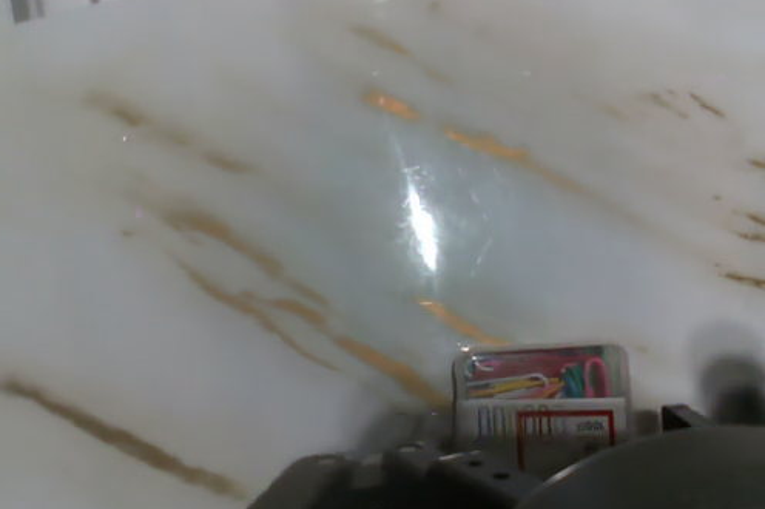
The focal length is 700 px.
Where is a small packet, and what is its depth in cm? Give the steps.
Pixel: (540, 394)
Edges: (455, 411), (630, 411)
Span in pixels = 630 - 455 = 175 px
True span ~ 5.1 cm
Depth = focal length * true span / span in pixels = 700 * 5.1 / 175 = 20.4 cm
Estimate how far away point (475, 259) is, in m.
0.233
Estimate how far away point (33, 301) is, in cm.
22.9
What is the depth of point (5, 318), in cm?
22.8
